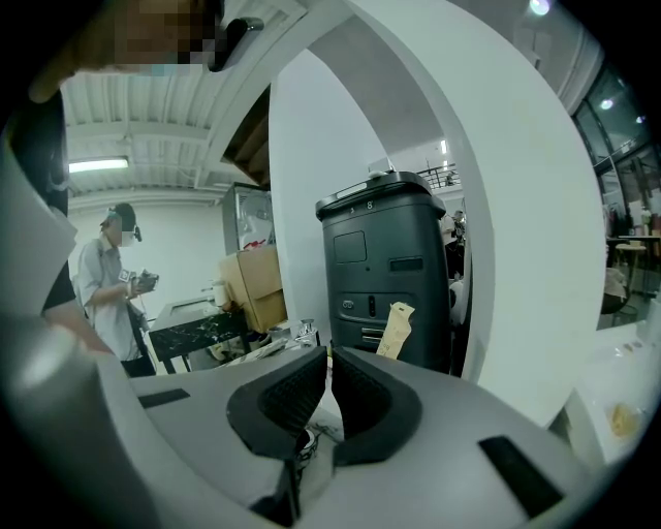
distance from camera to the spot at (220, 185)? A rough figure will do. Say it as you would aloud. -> Two hundred twelve centimetres.
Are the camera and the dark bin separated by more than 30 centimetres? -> Yes.
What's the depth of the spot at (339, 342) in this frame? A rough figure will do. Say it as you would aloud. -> Seventy-four centimetres.
